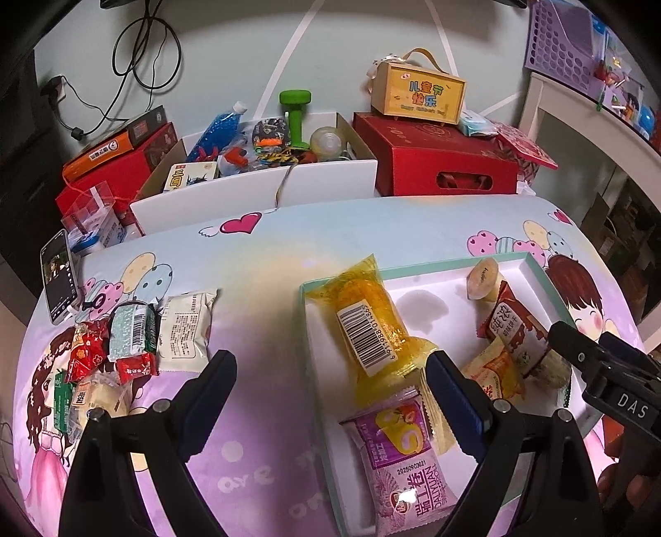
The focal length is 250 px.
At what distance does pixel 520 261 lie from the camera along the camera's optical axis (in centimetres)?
26.6

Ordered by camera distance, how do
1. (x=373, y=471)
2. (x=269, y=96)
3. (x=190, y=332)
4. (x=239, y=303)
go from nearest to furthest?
(x=373, y=471)
(x=190, y=332)
(x=239, y=303)
(x=269, y=96)

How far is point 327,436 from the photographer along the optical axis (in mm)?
171

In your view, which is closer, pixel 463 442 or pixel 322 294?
pixel 463 442

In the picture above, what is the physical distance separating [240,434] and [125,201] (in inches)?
20.76

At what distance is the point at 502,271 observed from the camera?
0.875 ft

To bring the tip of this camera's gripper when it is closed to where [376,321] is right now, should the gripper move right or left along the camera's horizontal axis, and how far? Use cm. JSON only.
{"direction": "right", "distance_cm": 3.3}

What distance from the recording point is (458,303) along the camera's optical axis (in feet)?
0.796

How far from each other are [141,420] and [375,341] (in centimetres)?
14.7

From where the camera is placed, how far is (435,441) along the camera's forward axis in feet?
0.459

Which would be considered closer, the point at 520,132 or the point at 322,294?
the point at 322,294

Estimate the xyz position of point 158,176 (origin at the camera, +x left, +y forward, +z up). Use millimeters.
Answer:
(353, 403, 223)

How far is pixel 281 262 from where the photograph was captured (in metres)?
0.277

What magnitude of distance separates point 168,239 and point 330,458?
1.100 ft

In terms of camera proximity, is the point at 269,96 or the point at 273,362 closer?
the point at 273,362

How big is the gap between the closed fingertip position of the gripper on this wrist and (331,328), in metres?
0.096

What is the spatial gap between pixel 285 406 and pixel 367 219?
24.6cm

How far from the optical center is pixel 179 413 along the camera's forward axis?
0.064 meters

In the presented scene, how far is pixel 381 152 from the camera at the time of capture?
42.0cm

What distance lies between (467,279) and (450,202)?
0.166m

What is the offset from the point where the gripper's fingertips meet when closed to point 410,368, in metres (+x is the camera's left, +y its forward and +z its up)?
(-0.060, 0.044, -0.027)

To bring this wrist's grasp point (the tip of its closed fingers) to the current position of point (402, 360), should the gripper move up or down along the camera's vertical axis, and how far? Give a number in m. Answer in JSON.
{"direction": "down", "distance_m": 0.020}

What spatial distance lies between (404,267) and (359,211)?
0.435 feet

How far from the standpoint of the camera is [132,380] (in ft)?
0.610

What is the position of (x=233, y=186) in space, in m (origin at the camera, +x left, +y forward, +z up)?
(0.143, 0.339, 0.145)

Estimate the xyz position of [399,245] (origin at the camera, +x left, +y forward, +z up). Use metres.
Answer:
(-0.085, 0.295, 0.046)

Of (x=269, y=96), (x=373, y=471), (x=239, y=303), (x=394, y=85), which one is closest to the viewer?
(x=373, y=471)
